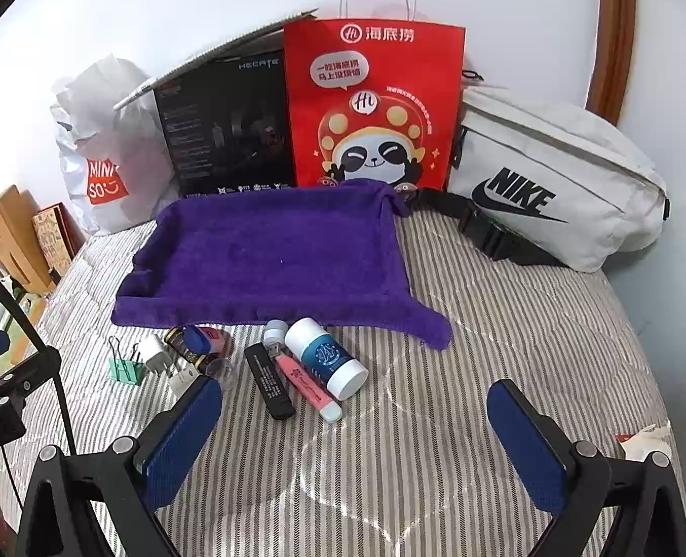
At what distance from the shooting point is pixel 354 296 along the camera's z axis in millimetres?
289

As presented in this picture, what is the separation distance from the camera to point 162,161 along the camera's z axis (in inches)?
16.95

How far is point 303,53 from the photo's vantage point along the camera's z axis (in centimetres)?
31.5

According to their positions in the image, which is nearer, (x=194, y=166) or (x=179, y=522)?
(x=179, y=522)

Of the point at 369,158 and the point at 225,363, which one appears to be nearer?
the point at 225,363

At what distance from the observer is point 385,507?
7.39 inches

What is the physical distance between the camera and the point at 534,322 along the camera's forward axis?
11.83 inches

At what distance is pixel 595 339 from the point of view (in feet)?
0.909

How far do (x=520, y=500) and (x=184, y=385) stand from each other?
30.7cm

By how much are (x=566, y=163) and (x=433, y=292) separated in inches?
9.51

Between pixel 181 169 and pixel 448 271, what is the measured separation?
0.442 m

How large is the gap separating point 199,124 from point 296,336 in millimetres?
357

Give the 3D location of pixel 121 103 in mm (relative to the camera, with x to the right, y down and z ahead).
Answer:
(-288, -230, 280)

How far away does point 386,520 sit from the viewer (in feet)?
0.590

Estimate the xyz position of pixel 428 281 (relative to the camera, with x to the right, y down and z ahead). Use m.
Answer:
(0.098, 0.003, 0.350)

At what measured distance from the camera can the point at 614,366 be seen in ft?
0.813

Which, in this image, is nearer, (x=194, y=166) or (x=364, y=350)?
(x=364, y=350)

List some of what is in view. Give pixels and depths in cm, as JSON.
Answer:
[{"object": "white bottle", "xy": [327, 358], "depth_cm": 25.0}]
